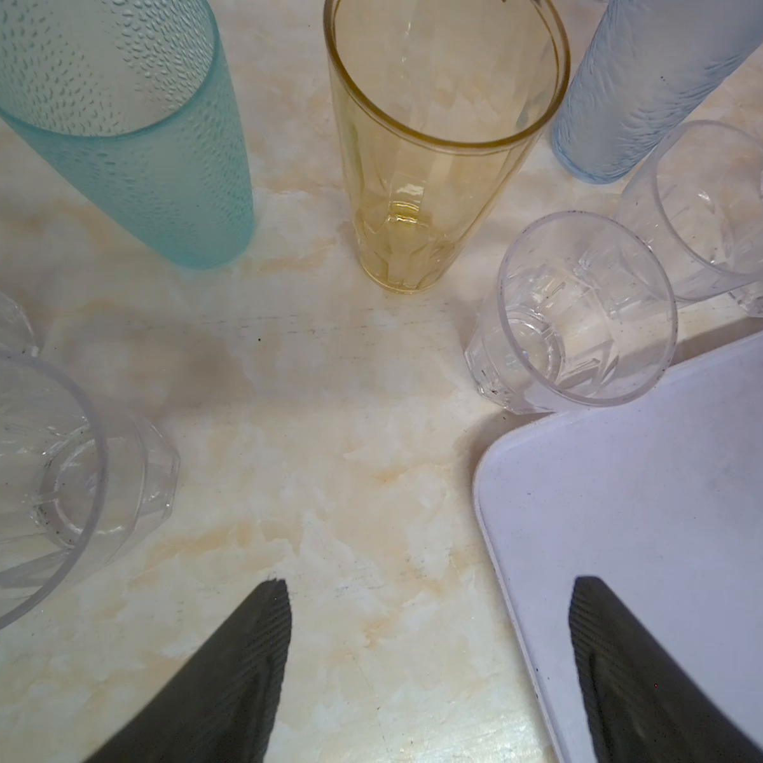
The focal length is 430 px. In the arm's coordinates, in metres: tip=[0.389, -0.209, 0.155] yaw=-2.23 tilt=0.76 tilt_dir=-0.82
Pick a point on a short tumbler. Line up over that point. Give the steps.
Short tumbler: pixel (103, 77)
Spot straight below the gripper: (382, 542)
Gap right in the picture ≈ -0.129 m
Gap up in the picture ≈ 0.182 m
Picture right, in the arm's axes = (cos(yaw), sin(yaw)) = (cos(-2.23), sin(-2.23)) = (-0.612, -0.790)
Picture up, in the arm's axes = (-sin(yaw), cos(yaw)) = (0.790, -0.612)
Move = gap right × picture right + gap up × picture up = -0.129 × (-0.612, -0.790) + 0.182 × (0.790, -0.612) = (0.223, -0.009) m
Target = tip + move = (0.389, -0.209) + (0.223, -0.009) = (0.612, -0.218) m
Length of the move = √(0.223² + (-0.009)²) = 0.223 m
Lined up before moving (within 0.02 m)? 0.223 ≥ 0.02, so no
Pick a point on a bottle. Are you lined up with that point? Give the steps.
Bottle: pixel (663, 51)
Spot straight below the gripper: (382, 542)
Gap right in the picture ≈ 0.129 m
Gap up in the picture ≈ 0.224 m
Picture right, in the arm's axes = (cos(yaw), sin(yaw)) = (cos(-2.23), sin(-2.23)) = (-0.612, -0.790)
Picture up, in the arm's axes = (-sin(yaw), cos(yaw)) = (0.790, -0.612)
Move = gap right × picture right + gap up × picture up = 0.129 × (-0.612, -0.790) + 0.224 × (0.790, -0.612) = (0.098, -0.239) m
Target = tip + move = (0.389, -0.209) + (0.098, -0.239) = (0.487, -0.448) m
Length of the move = √(0.098² + (-0.239)²) = 0.258 m
Lined up (within 0.02 m)? 0.258 ≥ 0.02, so no
